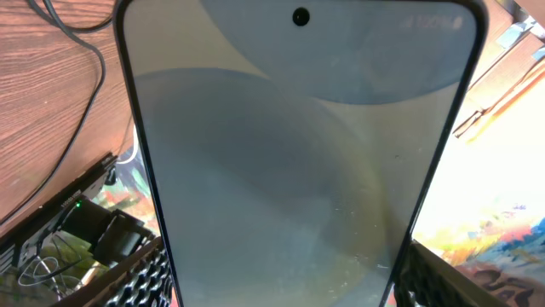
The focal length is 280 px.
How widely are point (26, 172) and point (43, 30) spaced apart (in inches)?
7.96

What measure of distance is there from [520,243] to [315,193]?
144.8 cm

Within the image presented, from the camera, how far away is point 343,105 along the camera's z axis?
6.3 centimetres

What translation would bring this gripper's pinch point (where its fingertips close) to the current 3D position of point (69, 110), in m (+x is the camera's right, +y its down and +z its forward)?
(-0.270, -0.091, 0.268)

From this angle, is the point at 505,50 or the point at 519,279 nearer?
the point at 505,50

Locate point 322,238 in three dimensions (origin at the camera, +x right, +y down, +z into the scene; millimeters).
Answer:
(14, 25, 81)

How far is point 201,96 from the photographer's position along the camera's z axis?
0.210 ft

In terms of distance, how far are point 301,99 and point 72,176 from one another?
0.562 meters

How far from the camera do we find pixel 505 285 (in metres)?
1.196

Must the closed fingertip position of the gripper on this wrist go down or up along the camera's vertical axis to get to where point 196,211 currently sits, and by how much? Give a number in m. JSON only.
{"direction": "up", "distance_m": 0.018}

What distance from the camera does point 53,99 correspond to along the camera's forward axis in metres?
0.319

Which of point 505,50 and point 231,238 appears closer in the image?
point 231,238

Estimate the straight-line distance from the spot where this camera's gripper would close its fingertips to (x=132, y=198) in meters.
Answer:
1.317

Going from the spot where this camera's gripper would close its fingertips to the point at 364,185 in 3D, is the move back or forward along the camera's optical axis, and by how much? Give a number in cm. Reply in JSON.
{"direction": "back", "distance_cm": 2.3}

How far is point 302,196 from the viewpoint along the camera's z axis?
0.075m

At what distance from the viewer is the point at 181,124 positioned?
0.067m

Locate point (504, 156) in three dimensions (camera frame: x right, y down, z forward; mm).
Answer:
(788, 8, 933)

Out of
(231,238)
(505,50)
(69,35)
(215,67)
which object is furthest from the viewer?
(505,50)

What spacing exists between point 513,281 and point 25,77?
168.6 cm

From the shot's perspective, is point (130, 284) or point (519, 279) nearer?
point (130, 284)

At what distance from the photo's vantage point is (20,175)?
13.47 inches

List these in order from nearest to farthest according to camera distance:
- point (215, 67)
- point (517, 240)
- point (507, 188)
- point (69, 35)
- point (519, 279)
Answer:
point (215, 67) < point (69, 35) < point (507, 188) < point (517, 240) < point (519, 279)

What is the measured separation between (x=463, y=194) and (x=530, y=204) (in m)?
0.230

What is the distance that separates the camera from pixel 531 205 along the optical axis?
3.300ft

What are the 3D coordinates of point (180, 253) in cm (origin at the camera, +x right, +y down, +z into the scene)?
(-2.9, 3.1, 8.5)

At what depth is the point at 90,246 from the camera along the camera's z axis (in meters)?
0.471

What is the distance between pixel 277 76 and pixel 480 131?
108.6 cm
